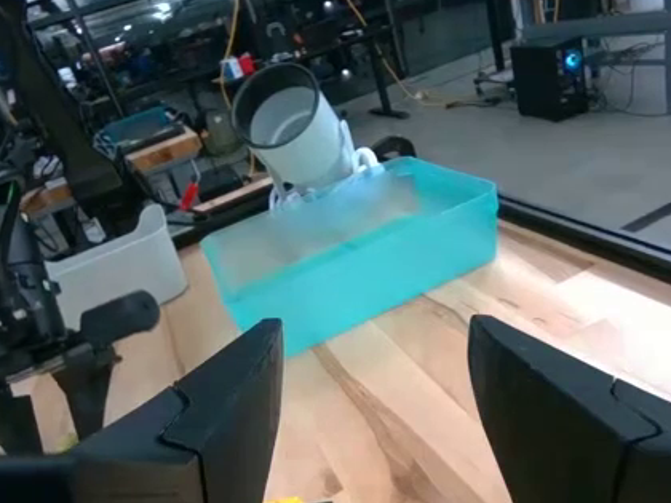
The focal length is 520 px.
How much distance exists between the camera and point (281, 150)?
567 mm

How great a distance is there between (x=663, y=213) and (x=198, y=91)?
10.637ft

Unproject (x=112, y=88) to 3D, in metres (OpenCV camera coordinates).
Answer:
(-1.600, -1.171, 3.749)

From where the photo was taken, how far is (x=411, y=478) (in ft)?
0.952

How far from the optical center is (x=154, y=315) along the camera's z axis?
0.386m

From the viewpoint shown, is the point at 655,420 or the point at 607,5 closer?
the point at 655,420

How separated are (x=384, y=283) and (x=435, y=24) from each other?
4.617 m

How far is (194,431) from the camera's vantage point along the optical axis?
0.203 ft

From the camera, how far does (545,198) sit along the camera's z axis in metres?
2.468

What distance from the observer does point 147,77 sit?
383.6 cm

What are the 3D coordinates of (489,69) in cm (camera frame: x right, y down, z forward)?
(135.1, -159.4, 457.6)

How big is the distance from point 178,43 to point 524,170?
8.589ft

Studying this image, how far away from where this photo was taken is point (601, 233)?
43.3 cm

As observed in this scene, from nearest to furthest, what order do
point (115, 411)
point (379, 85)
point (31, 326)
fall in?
point (31, 326) < point (115, 411) < point (379, 85)

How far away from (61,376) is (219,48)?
3956 millimetres

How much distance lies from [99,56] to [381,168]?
148.00 inches

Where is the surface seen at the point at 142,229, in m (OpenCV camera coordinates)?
(-0.255, -0.030, 0.693)

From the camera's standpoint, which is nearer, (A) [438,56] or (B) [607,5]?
(B) [607,5]

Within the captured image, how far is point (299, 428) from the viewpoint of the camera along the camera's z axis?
0.352 metres

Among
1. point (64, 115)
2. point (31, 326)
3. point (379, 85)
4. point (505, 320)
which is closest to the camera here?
point (31, 326)

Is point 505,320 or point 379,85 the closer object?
point 505,320

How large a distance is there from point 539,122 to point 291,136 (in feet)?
10.888

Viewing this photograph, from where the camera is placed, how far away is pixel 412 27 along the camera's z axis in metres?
4.458
